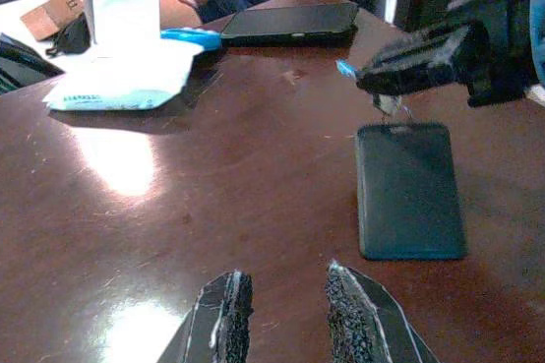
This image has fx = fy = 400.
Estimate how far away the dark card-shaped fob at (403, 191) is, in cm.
25.3
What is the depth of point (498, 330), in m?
0.213
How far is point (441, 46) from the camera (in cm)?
21.3
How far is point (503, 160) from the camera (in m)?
0.288
